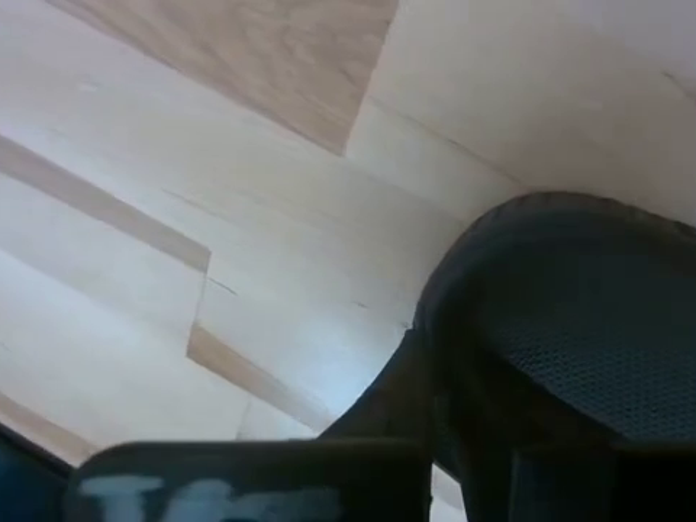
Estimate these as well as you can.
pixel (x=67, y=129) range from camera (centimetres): 13.7
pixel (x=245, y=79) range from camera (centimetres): 11.1
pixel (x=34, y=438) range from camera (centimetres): 21.2
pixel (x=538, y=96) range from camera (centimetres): 8.9
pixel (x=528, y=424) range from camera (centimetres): 6.0
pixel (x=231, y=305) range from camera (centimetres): 14.0
